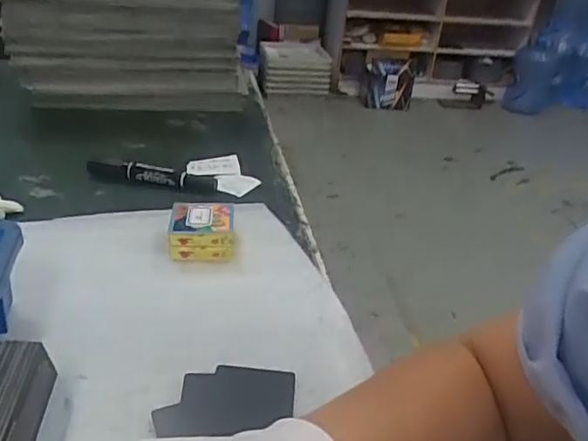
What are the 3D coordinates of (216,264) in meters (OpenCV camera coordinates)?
(-0.066, 0.038, 0.489)

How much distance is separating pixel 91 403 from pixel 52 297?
4.42 inches

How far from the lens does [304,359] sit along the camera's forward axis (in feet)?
1.307

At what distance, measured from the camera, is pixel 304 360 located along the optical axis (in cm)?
39.8

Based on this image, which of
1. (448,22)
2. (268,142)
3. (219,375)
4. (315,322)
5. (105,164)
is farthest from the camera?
(448,22)

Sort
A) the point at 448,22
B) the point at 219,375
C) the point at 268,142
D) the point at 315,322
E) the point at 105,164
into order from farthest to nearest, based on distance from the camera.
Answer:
the point at 448,22
the point at 268,142
the point at 105,164
the point at 315,322
the point at 219,375

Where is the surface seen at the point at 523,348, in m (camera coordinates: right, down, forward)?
(0.128, 0.072, 0.318)

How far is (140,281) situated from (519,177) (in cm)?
213.6

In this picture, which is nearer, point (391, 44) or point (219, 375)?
point (219, 375)

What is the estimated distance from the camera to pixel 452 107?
2.804 meters

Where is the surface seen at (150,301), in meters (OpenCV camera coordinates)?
(-0.113, 0.064, 0.447)

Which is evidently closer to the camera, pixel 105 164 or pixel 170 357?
pixel 170 357

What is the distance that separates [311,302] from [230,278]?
0.074 m

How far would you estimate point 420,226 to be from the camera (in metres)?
1.983

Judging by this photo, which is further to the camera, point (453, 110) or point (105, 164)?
point (453, 110)

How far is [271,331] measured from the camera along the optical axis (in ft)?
1.384

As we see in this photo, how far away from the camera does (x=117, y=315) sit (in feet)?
1.391

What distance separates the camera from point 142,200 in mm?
571

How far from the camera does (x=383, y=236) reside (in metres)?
1.930

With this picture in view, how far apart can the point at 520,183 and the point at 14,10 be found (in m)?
2.052

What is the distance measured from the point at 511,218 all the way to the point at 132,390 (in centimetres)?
186.9

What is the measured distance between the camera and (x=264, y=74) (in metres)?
2.798

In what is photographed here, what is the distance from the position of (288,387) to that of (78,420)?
130 millimetres
